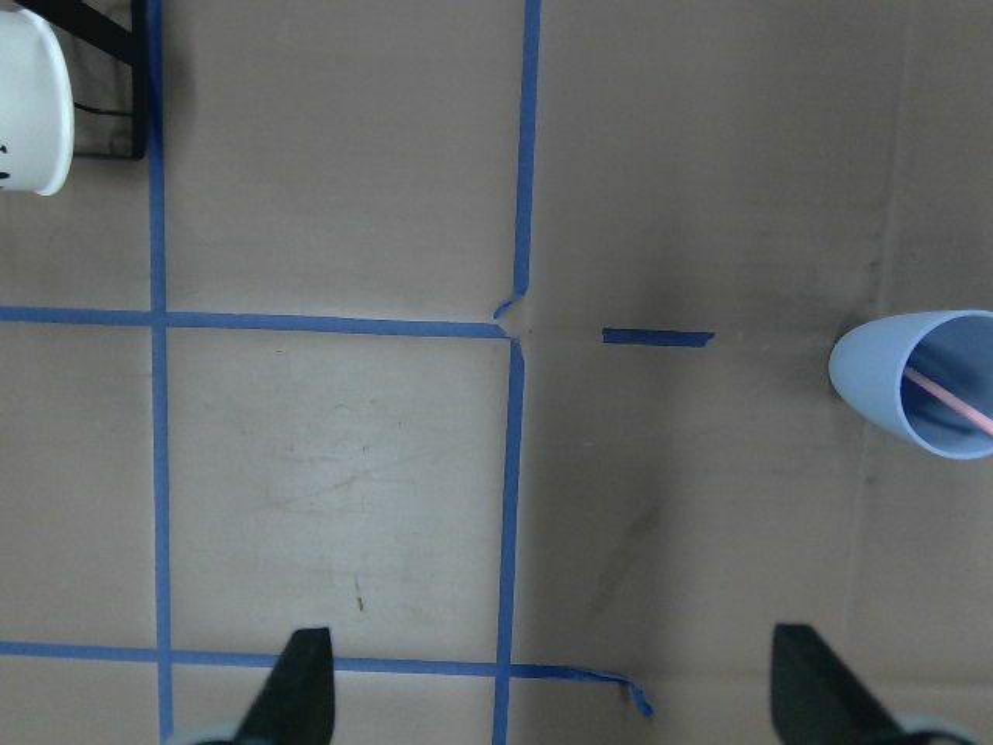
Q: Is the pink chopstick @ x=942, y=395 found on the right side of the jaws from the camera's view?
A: yes
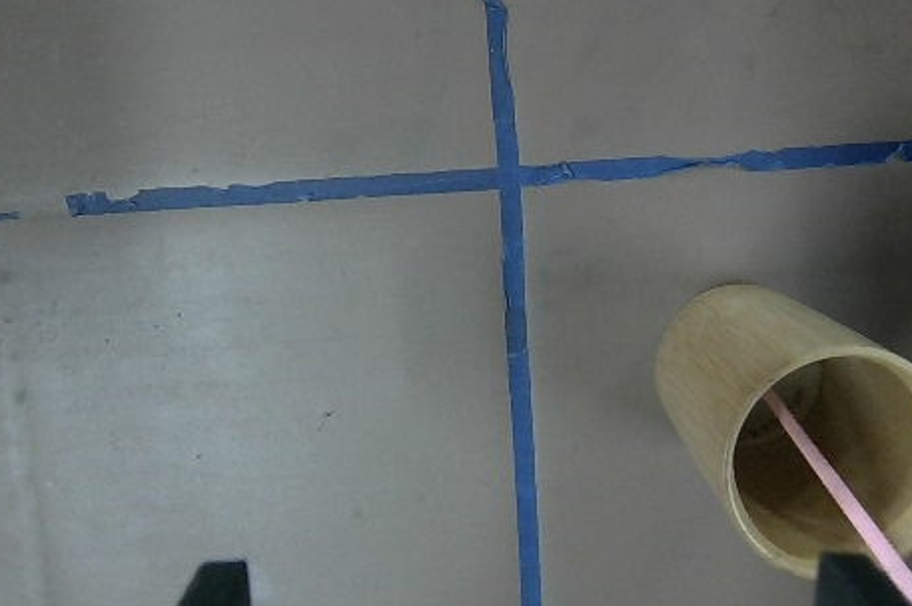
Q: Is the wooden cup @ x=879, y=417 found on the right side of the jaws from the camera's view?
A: yes
